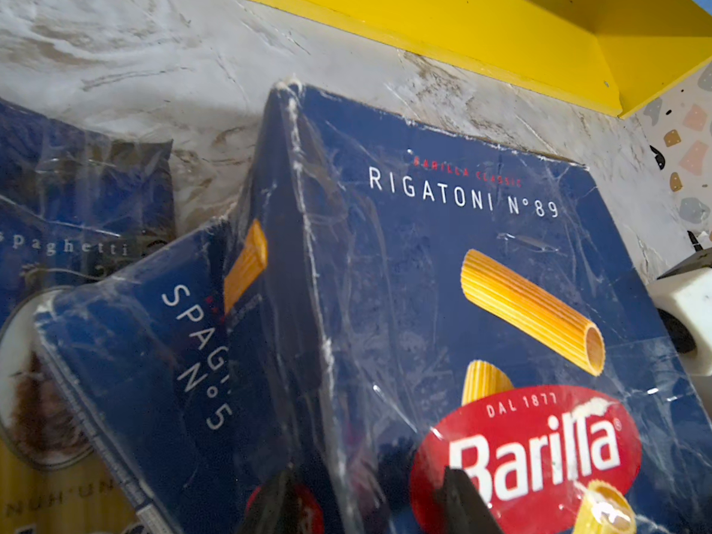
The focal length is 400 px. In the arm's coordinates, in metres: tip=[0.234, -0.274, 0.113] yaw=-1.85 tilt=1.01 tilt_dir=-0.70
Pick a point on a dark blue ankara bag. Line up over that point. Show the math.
Dark blue ankara bag: pixel (12, 182)
Spot straight below the gripper: (371, 503)
Error right in the image ≈ -0.098 m
Error up in the image ≈ 0.092 m
Image right, in the arm's axes = (cos(yaw), sin(yaw)) = (cos(-1.85), sin(-1.85)) = (-0.276, -0.961)
Image up, in the arm's axes = (-sin(yaw), cos(yaw)) = (0.961, -0.276)
Move = error right × image right + error up × image up = -0.098 × (-0.276, -0.961) + 0.092 × (0.961, -0.276) = (0.115, 0.069) m
Goal = tip + move = (0.234, -0.274) + (0.115, 0.069) = (0.349, -0.205) m
Length of the move = √(0.115² + 0.069²) = 0.134 m
Lined up already (within 0.02 m)? 0.134 ≥ 0.02, so no
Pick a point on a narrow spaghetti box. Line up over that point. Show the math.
Narrow spaghetti box: pixel (155, 364)
Spot straight below the gripper: (371, 503)
Error right in the image ≈ -0.045 m
Error up in the image ≈ 0.034 m
Image right, in the arm's axes = (cos(yaw), sin(yaw)) = (cos(-1.85), sin(-1.85)) = (-0.276, -0.961)
Image up, in the arm's axes = (-sin(yaw), cos(yaw)) = (0.961, -0.276)
Move = error right × image right + error up × image up = -0.045 × (-0.276, -0.961) + 0.034 × (0.961, -0.276) = (0.045, 0.034) m
Goal = tip + move = (0.234, -0.274) + (0.045, 0.034) = (0.279, -0.240) m
Length of the move = √(0.045² + 0.034²) = 0.056 m
Lined up already (within 0.02 m)? 0.056 ≥ 0.02, so no
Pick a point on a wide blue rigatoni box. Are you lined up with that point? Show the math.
Wide blue rigatoni box: pixel (491, 295)
Spot straight below the gripper: (371, 503)
Error right in the image ≈ 0.035 m
Error up in the image ≈ 0.051 m
Image right, in the arm's axes = (cos(yaw), sin(yaw)) = (cos(-1.85), sin(-1.85)) = (-0.276, -0.961)
Image up, in the arm's axes = (-sin(yaw), cos(yaw)) = (0.961, -0.276)
Move = error right × image right + error up × image up = 0.035 × (-0.276, -0.961) + 0.051 × (0.961, -0.276) = (0.039, -0.048) m
Goal = tip + move = (0.234, -0.274) + (0.039, -0.048) = (0.273, -0.322) m
Length of the move = √(0.039² + (-0.048)²) = 0.062 m
Lined up (within 0.02 m)? 0.062 ≥ 0.02, so no
